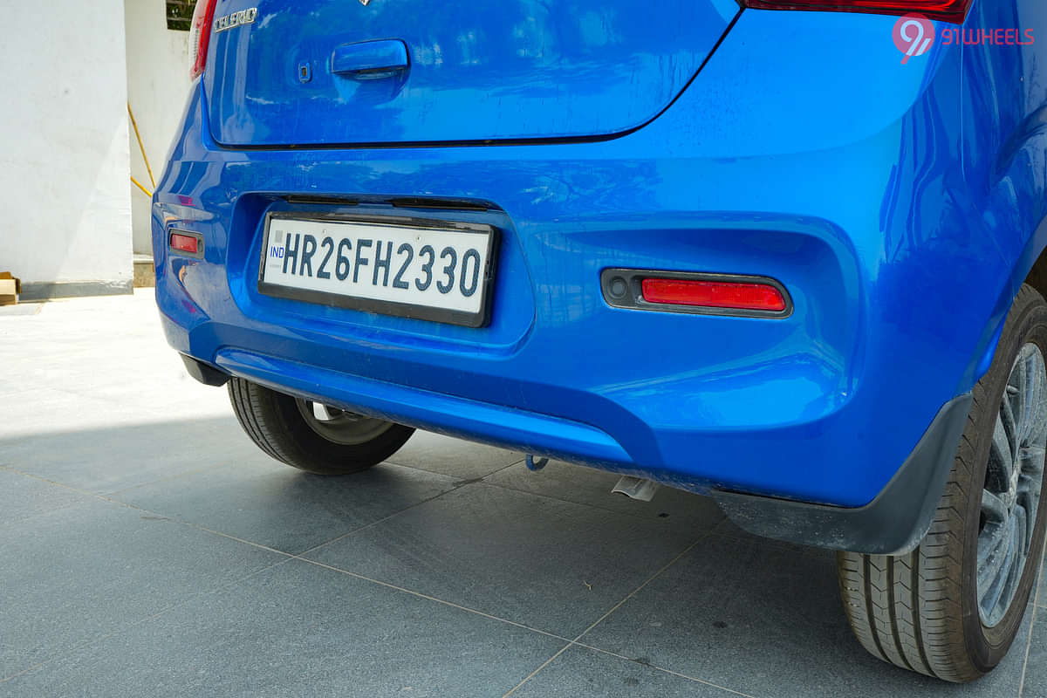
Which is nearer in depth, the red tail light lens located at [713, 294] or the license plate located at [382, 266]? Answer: the red tail light lens
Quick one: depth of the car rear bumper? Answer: about 2.35 metres
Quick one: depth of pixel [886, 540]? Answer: about 2.37 metres
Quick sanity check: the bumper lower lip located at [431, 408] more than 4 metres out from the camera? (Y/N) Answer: N
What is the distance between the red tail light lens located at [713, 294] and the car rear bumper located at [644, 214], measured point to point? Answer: about 0.18 metres
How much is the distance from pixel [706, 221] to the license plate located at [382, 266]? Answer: about 0.70 metres
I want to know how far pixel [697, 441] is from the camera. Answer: about 2.37 metres
